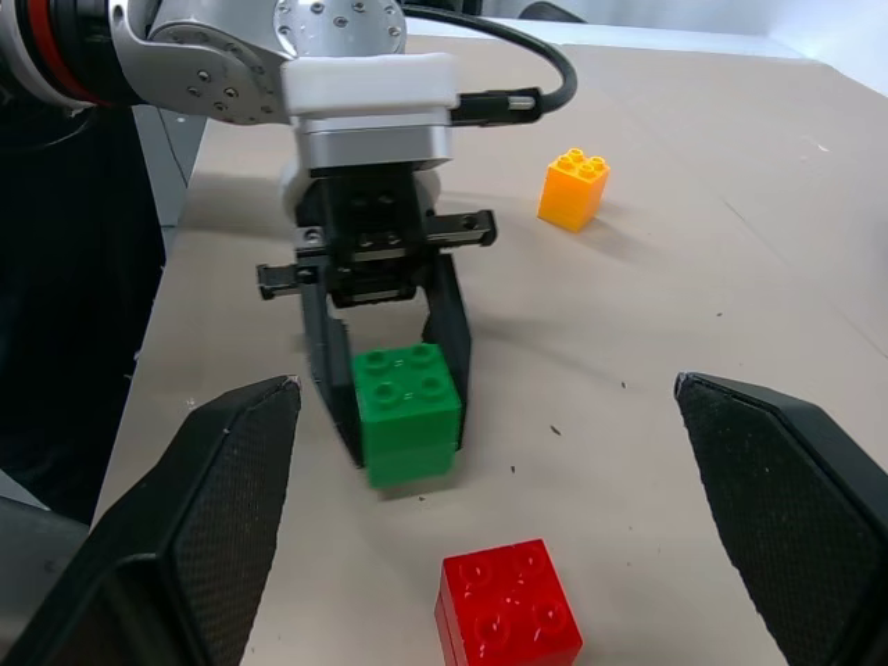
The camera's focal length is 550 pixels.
### Asked to hand over the right-hand one of the two as seen in the picture, which would you give, the orange-yellow cube at (575, 176) or the green cube at (408, 401)? Answer in JSON.
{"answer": "the orange-yellow cube"}

### To nest the green cube at (408, 401) onto the orange-yellow cube at (575, 176), which horizontal direction must the green cube at (408, 401) move as the camera sees it: left or right? Answer in JSON.
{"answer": "right"}

### If the photo were a map with north at the top, would the green cube at (408, 401) be north of the orange-yellow cube at (575, 176)? Answer in JSON.
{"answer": "no"}

### Starting at the camera, which would the arm touch after the shorter straight move, the green cube at (408, 401) or the orange-yellow cube at (575, 176)? Answer in JSON.
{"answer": "the green cube"}

